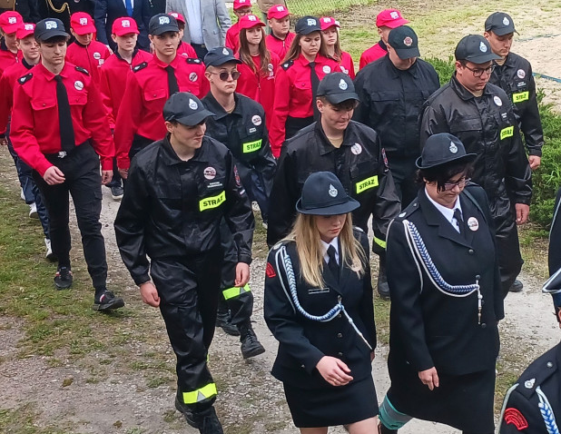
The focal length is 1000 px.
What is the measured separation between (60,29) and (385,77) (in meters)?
2.54

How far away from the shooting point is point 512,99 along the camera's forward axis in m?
7.67

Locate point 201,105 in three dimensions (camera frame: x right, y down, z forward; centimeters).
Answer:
(-47, -66, 590)

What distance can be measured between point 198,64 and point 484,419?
15.2 ft

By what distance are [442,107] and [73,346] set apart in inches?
128

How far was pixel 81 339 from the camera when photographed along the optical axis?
7670 millimetres

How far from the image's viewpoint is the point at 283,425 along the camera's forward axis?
20.9ft

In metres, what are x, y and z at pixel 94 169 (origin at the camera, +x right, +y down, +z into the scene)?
(-1.49, -0.39, 8.12)

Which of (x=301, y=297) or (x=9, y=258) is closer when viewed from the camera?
(x=301, y=297)

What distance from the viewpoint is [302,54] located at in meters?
8.32

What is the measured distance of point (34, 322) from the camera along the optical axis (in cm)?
797

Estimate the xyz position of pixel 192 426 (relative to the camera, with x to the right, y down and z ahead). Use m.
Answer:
(-0.53, 1.28, 6.17)

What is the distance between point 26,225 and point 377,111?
411cm

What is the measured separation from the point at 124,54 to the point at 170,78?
727 mm

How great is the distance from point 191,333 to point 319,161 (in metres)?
1.37

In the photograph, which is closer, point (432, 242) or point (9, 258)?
point (432, 242)

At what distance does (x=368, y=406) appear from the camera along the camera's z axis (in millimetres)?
4955

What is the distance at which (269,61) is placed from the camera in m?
9.04

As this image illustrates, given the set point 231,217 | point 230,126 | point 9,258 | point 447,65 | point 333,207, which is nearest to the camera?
point 333,207

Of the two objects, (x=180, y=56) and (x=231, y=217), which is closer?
(x=231, y=217)

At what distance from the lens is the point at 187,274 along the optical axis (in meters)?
6.02

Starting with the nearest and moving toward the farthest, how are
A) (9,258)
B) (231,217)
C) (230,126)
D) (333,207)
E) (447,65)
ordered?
1. (333,207)
2. (231,217)
3. (230,126)
4. (9,258)
5. (447,65)

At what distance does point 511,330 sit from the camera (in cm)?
746
